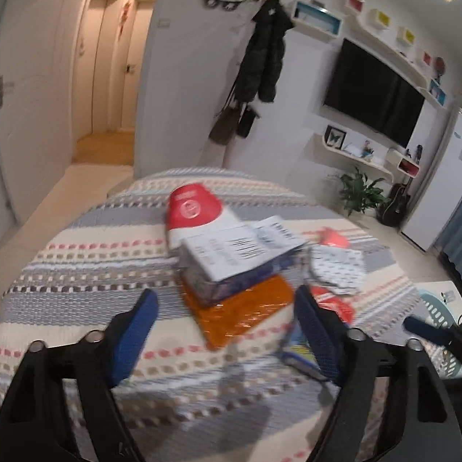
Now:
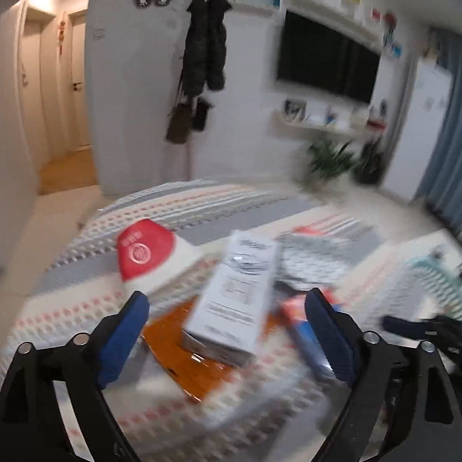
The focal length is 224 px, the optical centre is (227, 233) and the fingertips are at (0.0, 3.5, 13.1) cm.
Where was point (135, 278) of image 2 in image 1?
[181, 229]
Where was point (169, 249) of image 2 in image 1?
[215, 213]
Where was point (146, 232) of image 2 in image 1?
[199, 193]
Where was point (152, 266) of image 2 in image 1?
[198, 222]
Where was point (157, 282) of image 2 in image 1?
[199, 236]
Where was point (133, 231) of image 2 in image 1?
[187, 190]
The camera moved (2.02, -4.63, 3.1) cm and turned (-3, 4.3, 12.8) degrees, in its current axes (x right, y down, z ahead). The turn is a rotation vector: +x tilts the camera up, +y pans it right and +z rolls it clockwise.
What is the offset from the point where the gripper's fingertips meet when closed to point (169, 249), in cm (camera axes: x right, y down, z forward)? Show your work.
Match in image 1: (215, 213)
Lens distortion: small
Without the rotation = (215, 213) rotated by (3, -4.3, -12.8) degrees = (193, 206)
Shift in y = 206 − 249 = -43 px
Pixels from centre = 206 − 233 = -27 px
Depth = (focal length × move down − pixels from centre × move ahead) / shift = (224 × (-4.63) − (-27) × 3.1) / (-43) = (-1037.12 − (-83.7)) / (-43) = -953.42 / (-43) = 22.2 cm
Right of the camera ≈ -5.9 cm
Down from the camera ≈ 1.6 cm
Offset = (right, down, depth) − fingertips = (-5.9, 1.6, 22.2) − (0.0, 3.5, 13.1) = (-5.9, -1.9, 9.1) cm
Between the fingers? no
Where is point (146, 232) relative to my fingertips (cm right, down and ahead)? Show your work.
Match in image 1: (199, 193)
Lens distortion: small
Without the rotation = (199, 193) rotated by (3, -4.3, -12.8) degrees = (172, 190)
Shift in y = 190 − 232 = -42 px
Pixels from centre = 190 − 233 = -43 px
Depth = (focal length × move down − pixels from centre × move ahead) / shift = (224 × (-4.63) − (-43) × 3.1) / (-42) = (-1037.12 − (-133.3)) / (-42) = -903.82 / (-42) = 21.5 cm
Right of the camera ≈ -8.2 cm
Down from the camera ≈ -0.1 cm
Offset = (right, down, depth) − fingertips = (-8.2, -0.1, 21.5) − (0.0, 3.5, 13.1) = (-8.2, -3.6, 8.4) cm
Between the fingers? no
